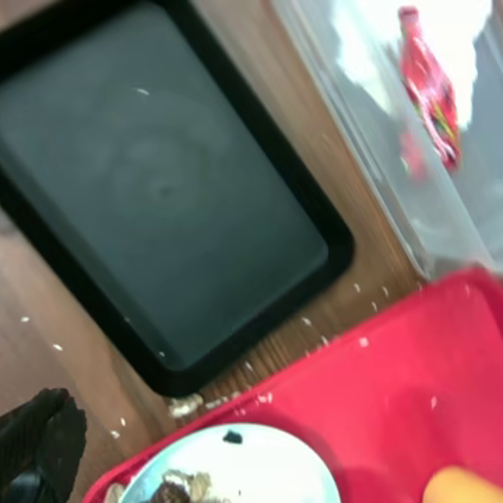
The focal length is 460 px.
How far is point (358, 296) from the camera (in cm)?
39.6
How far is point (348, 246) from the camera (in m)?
0.38
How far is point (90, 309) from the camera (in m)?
0.33
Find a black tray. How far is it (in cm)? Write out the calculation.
Location: (98, 113)
Edges: (39, 252), (246, 85)
Size in pixels = sqrt((246 - 39)^2 + (252 - 85)^2) = 266 px
Real size ≈ 19.7 cm
Distance from the camera = focal length * real size / size in pixels = 460 * 19.7 / 266 = 34.1 cm
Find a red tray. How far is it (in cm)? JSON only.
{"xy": [400, 400], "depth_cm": 40.6}
